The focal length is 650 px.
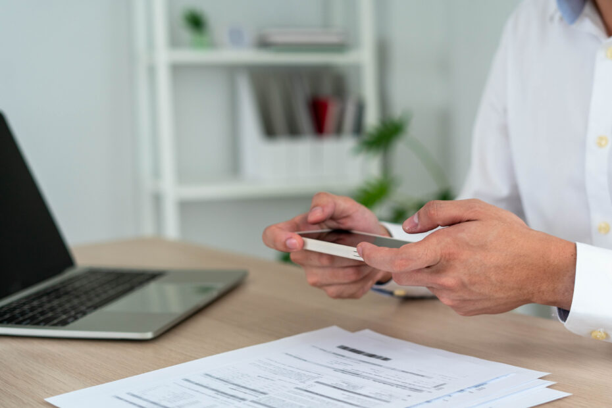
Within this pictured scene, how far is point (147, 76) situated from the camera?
2.26m

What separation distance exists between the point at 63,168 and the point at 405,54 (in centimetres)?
129

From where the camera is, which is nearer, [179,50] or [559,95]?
[559,95]

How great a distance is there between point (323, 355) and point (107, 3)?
6.25 ft

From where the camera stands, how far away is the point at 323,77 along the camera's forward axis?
2.44 m

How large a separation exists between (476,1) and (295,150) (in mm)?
790

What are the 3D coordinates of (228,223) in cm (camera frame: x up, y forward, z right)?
(-7, 250, -30)

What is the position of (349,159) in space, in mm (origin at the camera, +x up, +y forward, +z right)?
(158, 2312, 153)

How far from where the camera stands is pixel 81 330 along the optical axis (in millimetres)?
712

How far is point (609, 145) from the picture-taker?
3.10 feet

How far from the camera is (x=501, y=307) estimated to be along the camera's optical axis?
2.16 ft

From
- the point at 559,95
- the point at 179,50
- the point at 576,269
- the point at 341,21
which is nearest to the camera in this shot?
the point at 576,269

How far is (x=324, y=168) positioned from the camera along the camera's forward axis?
2295 millimetres

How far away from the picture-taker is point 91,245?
1341mm

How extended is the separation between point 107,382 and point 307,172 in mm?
1729

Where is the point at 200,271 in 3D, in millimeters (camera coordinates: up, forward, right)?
(-105, 1007, -164)

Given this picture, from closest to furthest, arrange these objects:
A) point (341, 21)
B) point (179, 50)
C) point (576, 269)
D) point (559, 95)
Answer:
point (576, 269) < point (559, 95) < point (179, 50) < point (341, 21)

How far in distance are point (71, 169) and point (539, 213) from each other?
5.36ft

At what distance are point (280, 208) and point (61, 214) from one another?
2.69ft

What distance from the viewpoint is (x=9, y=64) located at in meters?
2.06

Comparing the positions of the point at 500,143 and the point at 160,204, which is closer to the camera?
the point at 500,143

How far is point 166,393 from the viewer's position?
0.55 metres
